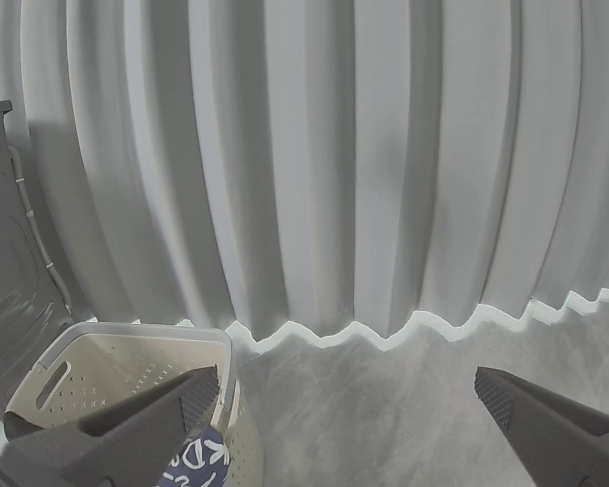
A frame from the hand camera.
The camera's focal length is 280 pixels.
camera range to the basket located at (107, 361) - 50.8 cm.
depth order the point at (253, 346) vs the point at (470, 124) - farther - The point at (253, 346).
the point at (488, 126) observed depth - 53.5 cm.
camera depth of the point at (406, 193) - 61.1 cm.
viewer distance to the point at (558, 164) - 53.4 cm.
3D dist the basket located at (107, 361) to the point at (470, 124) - 98.0 cm.
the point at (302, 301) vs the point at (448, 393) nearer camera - The point at (448, 393).
